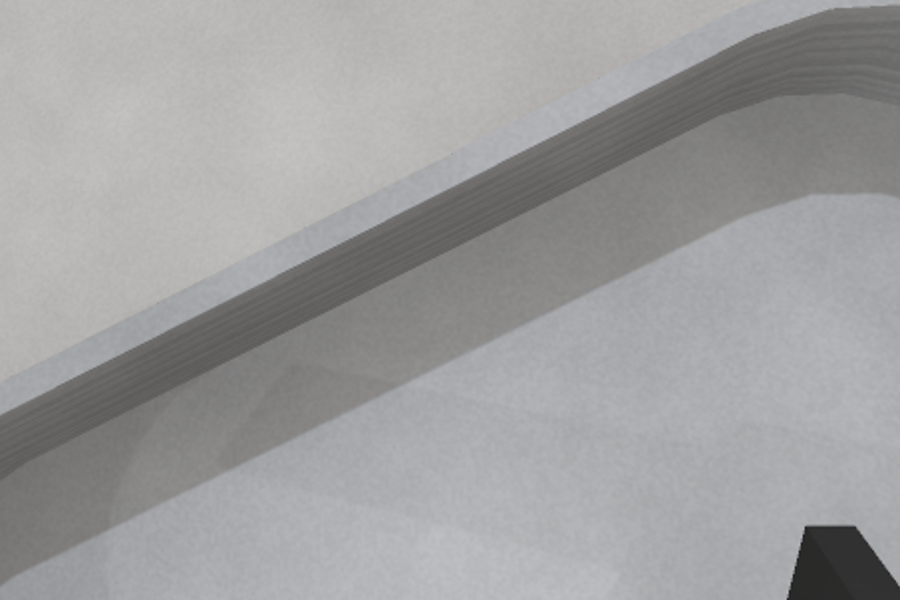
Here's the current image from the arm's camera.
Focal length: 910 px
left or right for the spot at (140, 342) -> left
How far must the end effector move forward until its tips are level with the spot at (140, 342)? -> 15mm
